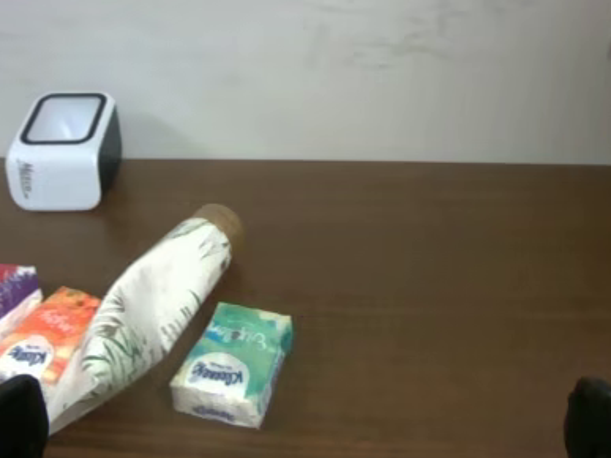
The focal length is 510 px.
hand lateral shift for the green packet at pixel (x=224, y=379): Left: 0.042 m
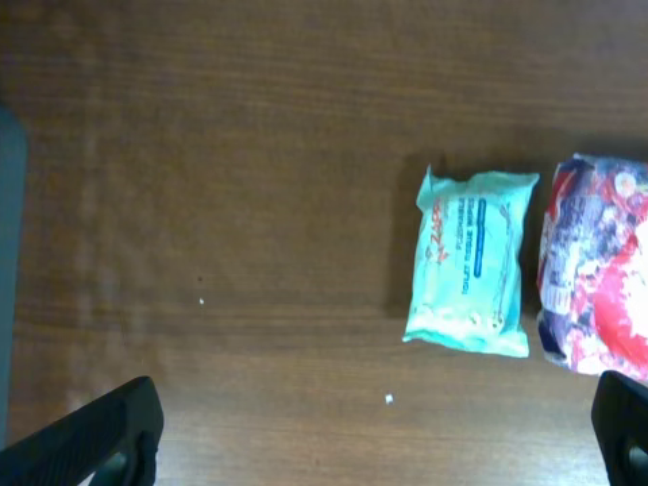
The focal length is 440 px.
hand lateral shift for the snack bag at pixel (x=465, y=309): Right: 0.054 m
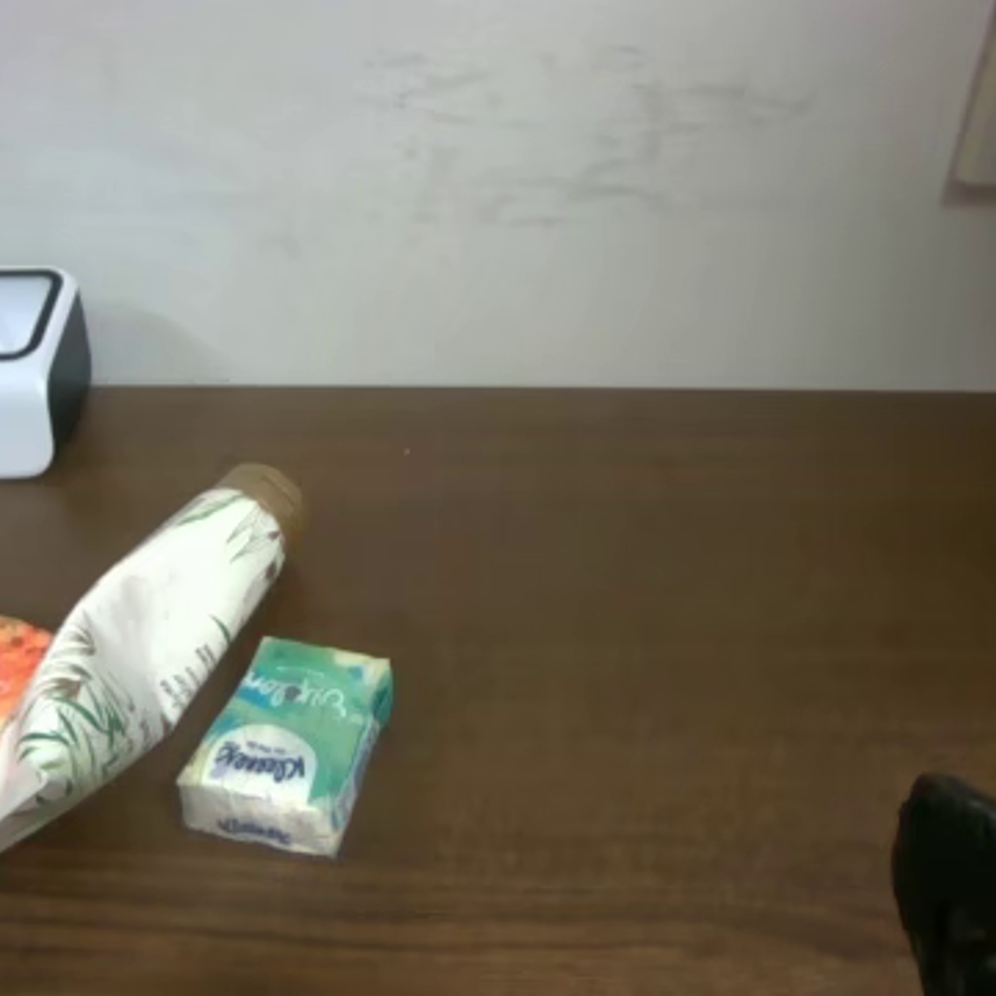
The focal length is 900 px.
hand lateral shift for the green packet at pixel (x=278, y=764): Left: 0.048 m
